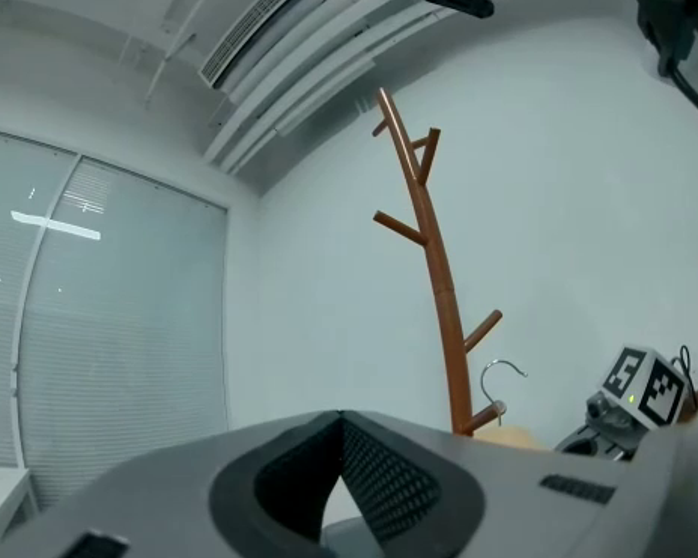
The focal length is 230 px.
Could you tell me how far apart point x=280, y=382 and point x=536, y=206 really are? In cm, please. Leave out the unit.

141.6

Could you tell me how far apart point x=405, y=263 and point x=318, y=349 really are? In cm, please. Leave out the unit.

57.4

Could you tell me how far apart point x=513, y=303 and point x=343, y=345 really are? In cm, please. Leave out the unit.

69.2

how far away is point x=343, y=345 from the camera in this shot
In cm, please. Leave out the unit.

98.7

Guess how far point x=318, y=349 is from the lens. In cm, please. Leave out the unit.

105.9

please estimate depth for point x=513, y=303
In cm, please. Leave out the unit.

65.8

